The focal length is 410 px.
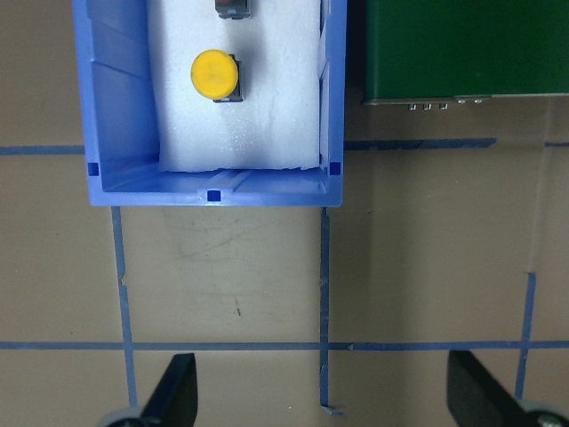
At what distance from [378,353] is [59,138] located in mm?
444

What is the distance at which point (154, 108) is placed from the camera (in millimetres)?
418

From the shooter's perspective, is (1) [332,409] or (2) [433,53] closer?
(2) [433,53]

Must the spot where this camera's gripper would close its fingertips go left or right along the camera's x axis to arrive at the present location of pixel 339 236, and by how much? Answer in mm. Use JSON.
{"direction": "right", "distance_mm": 47}

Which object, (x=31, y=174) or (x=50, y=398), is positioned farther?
(x=50, y=398)

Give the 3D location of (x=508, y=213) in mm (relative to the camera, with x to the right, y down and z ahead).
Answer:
(247, -2, 460)

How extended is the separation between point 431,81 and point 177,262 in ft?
1.084

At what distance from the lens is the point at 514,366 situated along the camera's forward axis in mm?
497

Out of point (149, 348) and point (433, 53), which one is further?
point (149, 348)

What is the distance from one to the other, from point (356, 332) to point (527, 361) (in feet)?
0.689

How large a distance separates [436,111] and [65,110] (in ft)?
1.321

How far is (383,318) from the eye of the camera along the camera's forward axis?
48.9 cm

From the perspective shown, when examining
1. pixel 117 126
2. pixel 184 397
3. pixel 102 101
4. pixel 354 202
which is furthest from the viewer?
pixel 354 202

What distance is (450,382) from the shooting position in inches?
5.65

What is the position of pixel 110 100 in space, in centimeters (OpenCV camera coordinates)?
(-14.5, -9.4, 34.0)

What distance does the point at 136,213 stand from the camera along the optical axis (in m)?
0.471

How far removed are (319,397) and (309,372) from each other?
0.036 metres

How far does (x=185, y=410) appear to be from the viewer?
13.2cm

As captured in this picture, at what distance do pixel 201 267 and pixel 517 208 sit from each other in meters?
0.364

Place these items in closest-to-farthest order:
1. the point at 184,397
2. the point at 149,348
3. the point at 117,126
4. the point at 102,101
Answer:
1. the point at 184,397
2. the point at 102,101
3. the point at 117,126
4. the point at 149,348

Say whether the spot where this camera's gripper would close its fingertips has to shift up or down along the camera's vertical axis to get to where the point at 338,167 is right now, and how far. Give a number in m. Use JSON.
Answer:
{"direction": "up", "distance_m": 0.094}

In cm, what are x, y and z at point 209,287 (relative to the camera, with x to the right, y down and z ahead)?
(-9.1, 8.6, 48.6)

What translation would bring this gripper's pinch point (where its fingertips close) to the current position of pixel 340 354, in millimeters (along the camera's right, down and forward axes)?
(53, 111, 339)

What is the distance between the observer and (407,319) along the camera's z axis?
48.8 cm

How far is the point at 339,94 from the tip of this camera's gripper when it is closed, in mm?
209

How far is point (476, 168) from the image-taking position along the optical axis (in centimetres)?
45.1

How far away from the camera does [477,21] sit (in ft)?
1.163
